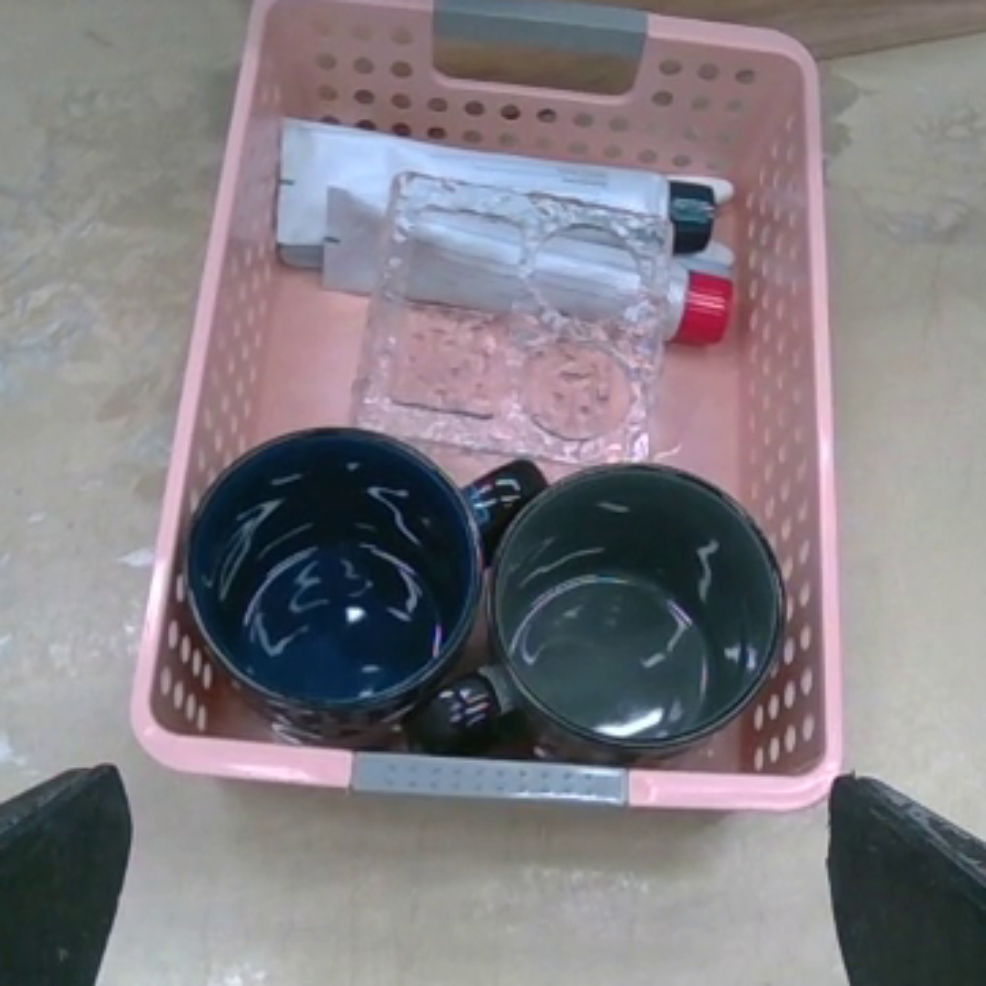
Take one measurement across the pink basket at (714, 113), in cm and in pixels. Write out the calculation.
Real span ≈ 21.0 cm
Edges: (186, 370), (832, 429)
Apparent span = √((832 - 186)² + (429 - 370)²) = 649 px
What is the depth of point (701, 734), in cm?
33.9
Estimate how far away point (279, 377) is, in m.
0.467
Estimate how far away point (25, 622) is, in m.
0.426
